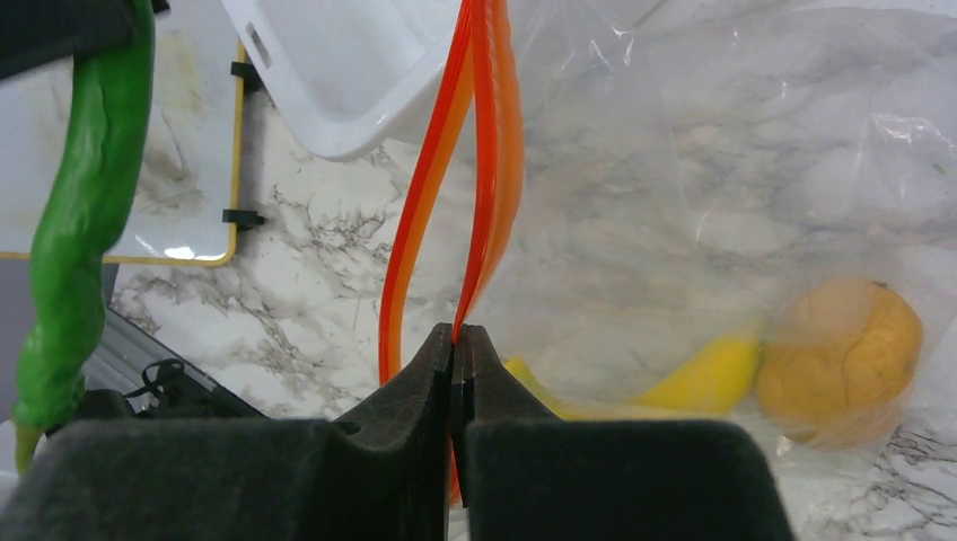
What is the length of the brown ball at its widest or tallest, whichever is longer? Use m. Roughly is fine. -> 0.10 m
